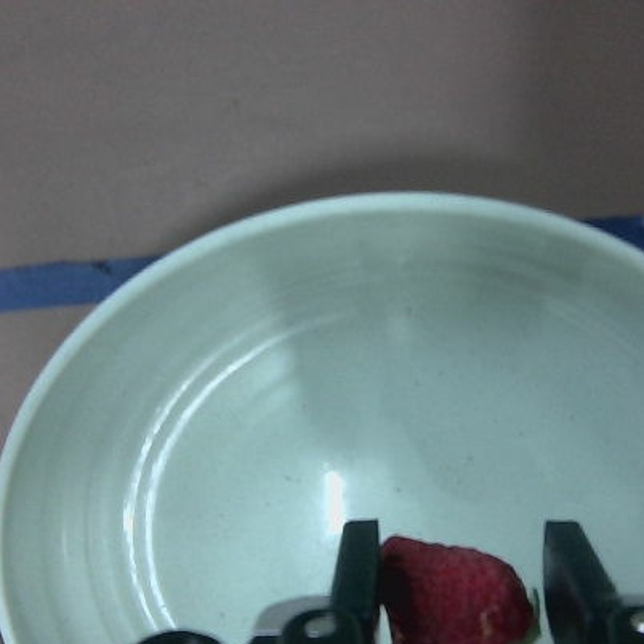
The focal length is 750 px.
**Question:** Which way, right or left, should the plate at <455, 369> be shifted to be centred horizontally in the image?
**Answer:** left

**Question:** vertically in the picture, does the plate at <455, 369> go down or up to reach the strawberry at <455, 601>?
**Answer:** down

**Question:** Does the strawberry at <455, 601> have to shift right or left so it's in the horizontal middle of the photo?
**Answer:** left

